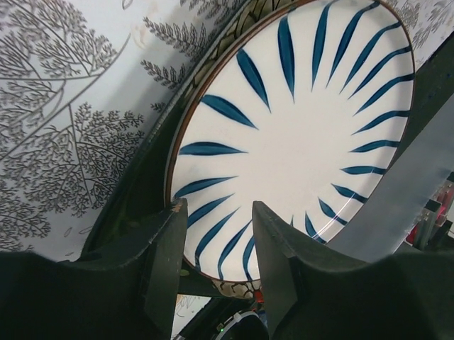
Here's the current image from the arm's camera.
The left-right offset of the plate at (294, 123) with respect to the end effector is 5 centimetres right.
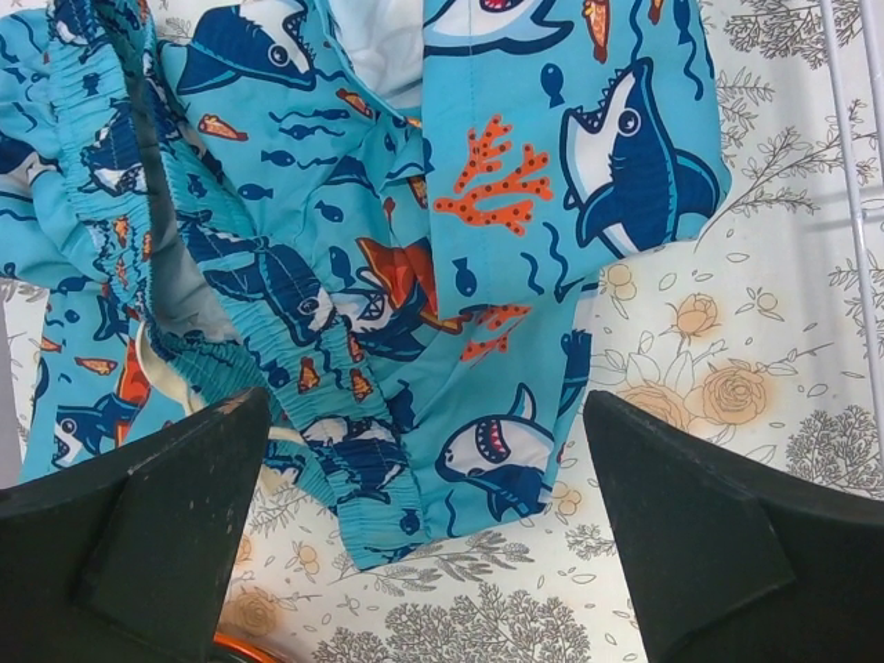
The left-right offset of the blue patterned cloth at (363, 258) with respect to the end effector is 3 centimetres left.
